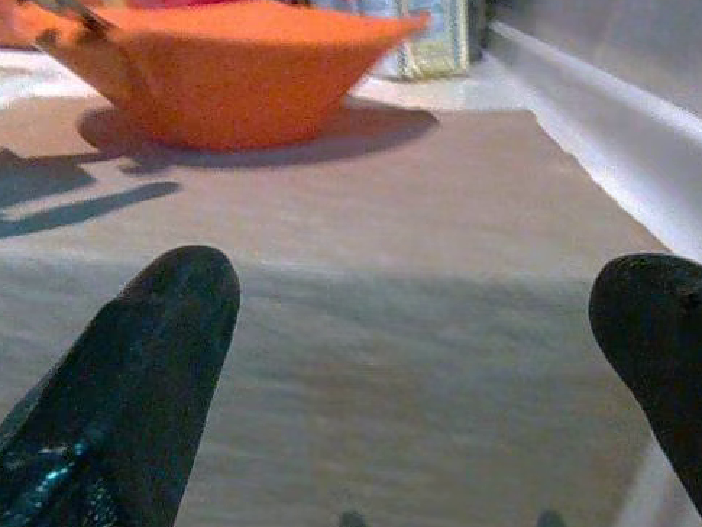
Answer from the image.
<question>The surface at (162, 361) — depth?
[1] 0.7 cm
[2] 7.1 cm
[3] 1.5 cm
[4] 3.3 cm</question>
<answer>[2] 7.1 cm</answer>
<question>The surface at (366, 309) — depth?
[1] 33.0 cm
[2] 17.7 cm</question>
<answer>[2] 17.7 cm</answer>
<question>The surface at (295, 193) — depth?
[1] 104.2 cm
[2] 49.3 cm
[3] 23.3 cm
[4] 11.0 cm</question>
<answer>[3] 23.3 cm</answer>
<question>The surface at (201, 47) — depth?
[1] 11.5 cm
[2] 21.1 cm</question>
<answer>[2] 21.1 cm</answer>
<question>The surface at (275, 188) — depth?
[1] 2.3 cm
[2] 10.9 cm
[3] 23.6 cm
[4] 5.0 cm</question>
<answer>[3] 23.6 cm</answer>
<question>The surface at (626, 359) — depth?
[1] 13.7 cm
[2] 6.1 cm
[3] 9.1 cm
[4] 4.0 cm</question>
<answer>[3] 9.1 cm</answer>
